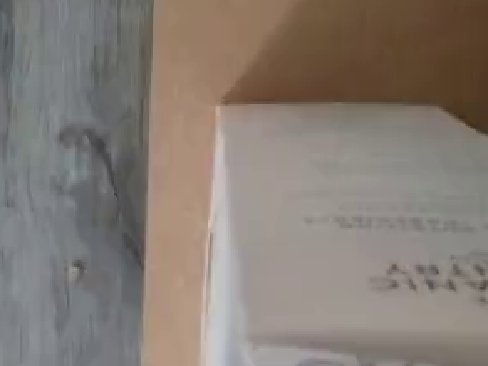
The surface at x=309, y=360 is 0.258 metres above the floor.
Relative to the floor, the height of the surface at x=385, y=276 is 0.235 metres.
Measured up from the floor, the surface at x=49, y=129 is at 0.000 metres.
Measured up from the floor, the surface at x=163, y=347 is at 0.074 metres.
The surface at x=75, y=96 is 0.000 metres above the floor.
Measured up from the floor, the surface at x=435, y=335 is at 0.254 metres.
